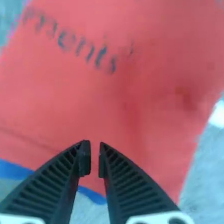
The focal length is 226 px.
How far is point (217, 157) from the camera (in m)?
0.274
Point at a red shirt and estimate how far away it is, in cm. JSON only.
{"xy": [107, 90], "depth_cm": 22.6}
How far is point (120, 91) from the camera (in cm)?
23.0
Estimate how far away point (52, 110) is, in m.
0.217
